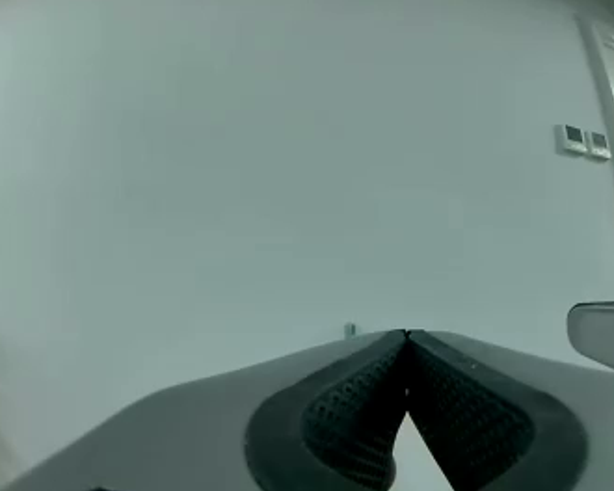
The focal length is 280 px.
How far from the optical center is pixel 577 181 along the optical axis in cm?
53.3

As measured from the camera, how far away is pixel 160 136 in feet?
2.13

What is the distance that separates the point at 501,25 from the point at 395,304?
3.146 ft

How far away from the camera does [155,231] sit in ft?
2.08

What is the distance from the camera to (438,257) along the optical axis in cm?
56.1

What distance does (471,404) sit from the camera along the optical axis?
0.07 meters

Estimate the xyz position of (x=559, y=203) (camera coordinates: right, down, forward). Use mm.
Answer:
(654, -91, 537)

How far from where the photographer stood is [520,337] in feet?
1.73

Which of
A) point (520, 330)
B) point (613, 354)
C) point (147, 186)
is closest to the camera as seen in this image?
point (613, 354)

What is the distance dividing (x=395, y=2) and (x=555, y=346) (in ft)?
3.59

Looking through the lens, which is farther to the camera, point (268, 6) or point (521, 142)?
point (268, 6)

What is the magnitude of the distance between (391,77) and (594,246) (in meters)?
0.75

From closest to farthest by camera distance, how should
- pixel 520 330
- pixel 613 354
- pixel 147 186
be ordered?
pixel 613 354 → pixel 520 330 → pixel 147 186

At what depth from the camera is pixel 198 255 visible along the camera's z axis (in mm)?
617

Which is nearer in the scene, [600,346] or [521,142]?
[600,346]

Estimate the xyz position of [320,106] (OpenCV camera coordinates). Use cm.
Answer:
(1.9, -32.1, 61.5)

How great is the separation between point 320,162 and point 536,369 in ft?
1.93

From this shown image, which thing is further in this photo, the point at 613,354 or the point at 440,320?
the point at 440,320

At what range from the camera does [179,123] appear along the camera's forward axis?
2.126ft

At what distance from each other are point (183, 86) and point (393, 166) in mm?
564

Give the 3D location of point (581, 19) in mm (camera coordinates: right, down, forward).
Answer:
(1091, -956, 556)

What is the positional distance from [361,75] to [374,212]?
35.8 centimetres

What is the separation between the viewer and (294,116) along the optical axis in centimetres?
62.0
